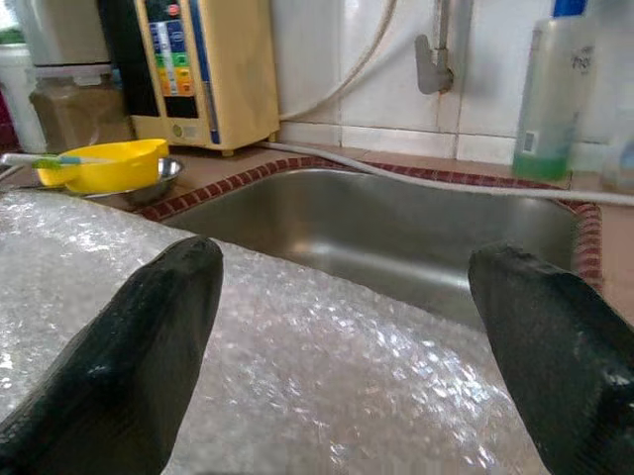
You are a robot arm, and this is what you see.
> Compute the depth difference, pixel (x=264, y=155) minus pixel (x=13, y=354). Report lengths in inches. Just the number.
17.3
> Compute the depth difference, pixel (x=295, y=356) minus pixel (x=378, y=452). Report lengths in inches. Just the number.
1.5
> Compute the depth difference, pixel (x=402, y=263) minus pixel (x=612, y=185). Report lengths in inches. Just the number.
5.5
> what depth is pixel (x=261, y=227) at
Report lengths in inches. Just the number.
23.2
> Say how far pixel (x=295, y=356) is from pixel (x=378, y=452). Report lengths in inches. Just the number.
2.1
